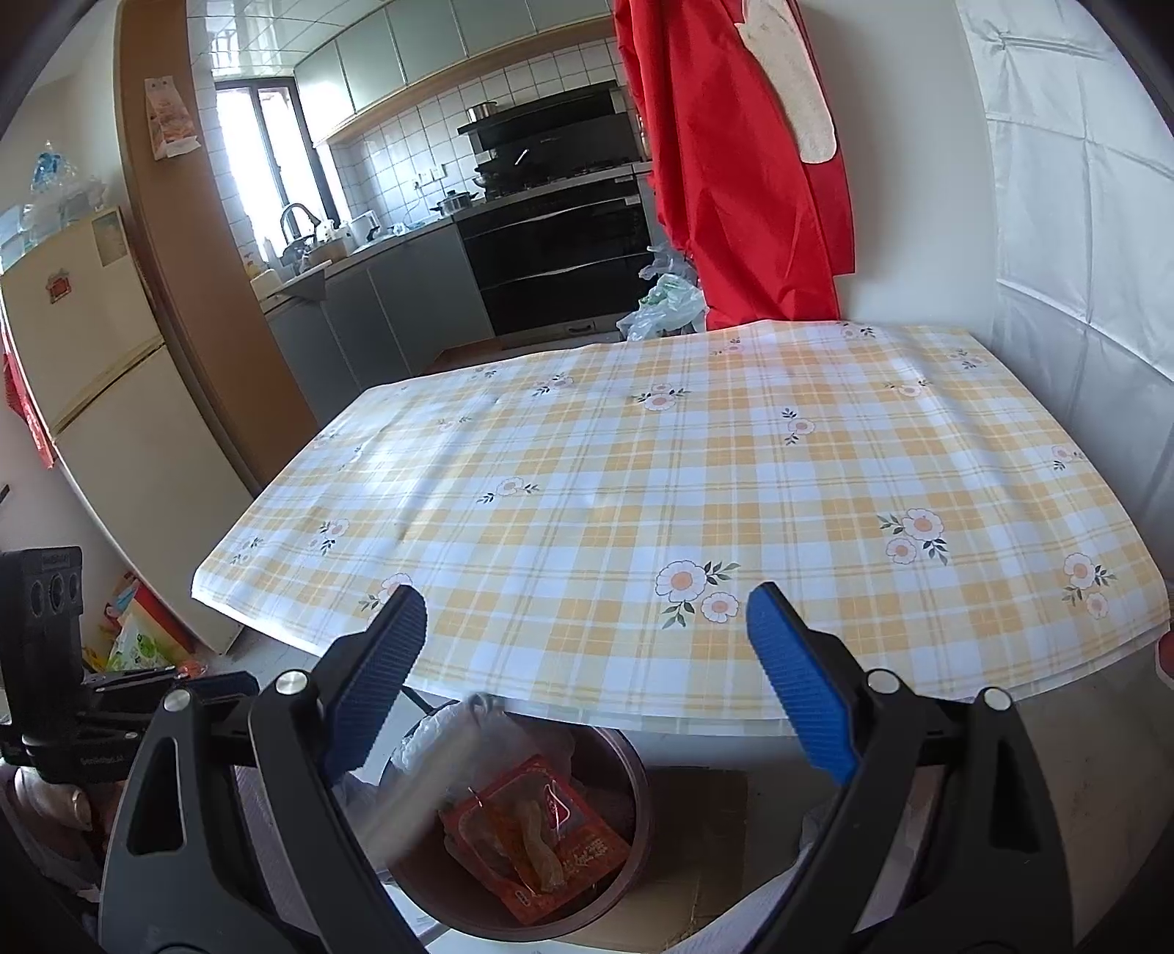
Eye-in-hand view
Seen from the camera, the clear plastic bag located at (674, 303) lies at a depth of 1.259 m.
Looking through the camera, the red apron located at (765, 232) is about 0.546 m away.
